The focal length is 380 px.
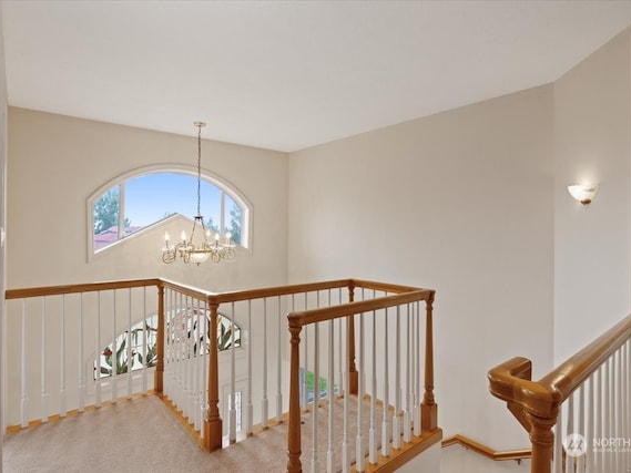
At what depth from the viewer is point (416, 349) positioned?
263 cm

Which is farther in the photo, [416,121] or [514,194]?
[416,121]

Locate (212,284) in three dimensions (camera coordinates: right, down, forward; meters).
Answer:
(-1.47, 0.68, 5.43)

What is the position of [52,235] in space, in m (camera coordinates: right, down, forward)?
(-2.89, -0.01, 4.22)

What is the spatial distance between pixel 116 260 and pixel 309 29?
3677 mm

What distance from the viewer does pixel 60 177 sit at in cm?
425

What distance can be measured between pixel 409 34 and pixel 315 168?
336cm

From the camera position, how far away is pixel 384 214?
465 cm

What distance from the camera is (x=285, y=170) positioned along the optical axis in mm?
6253

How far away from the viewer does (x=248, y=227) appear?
5821 mm

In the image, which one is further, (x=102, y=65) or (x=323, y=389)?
(x=323, y=389)

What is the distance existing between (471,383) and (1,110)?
423cm

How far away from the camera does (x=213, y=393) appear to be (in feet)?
8.23

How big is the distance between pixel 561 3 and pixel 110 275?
4966 millimetres

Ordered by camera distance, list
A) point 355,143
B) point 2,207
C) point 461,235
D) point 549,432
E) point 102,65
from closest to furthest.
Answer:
point 549,432 < point 2,207 < point 102,65 < point 461,235 < point 355,143

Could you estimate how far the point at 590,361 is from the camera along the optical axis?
1.22m

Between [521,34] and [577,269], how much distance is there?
1725mm

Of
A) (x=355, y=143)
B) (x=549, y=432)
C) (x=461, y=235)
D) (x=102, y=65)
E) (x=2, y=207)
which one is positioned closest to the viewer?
(x=549, y=432)

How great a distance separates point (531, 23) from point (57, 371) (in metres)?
5.40

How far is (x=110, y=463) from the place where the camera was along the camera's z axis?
7.72 ft

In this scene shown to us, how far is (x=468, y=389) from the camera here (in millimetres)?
3710

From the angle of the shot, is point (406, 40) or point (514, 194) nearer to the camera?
point (406, 40)

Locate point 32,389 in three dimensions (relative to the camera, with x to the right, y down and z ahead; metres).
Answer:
(-3.00, 1.63, 4.08)
